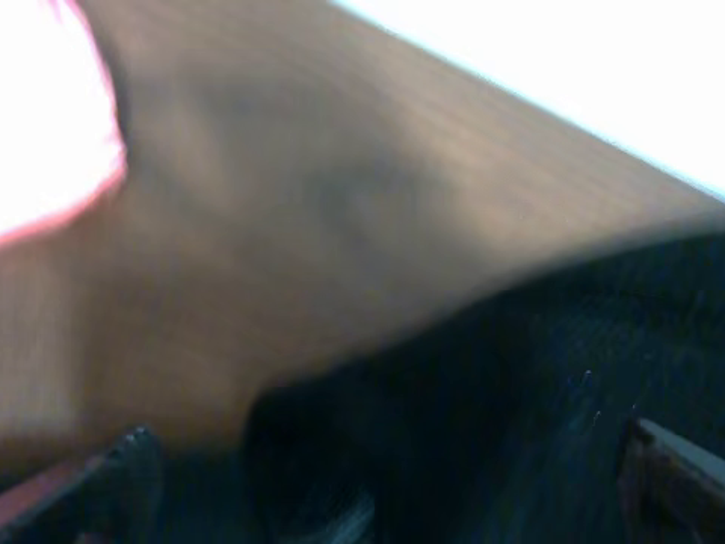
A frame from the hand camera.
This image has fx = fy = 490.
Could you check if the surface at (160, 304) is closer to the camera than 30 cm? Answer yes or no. yes
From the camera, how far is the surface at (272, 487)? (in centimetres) 15.2
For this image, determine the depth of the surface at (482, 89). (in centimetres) 23.4
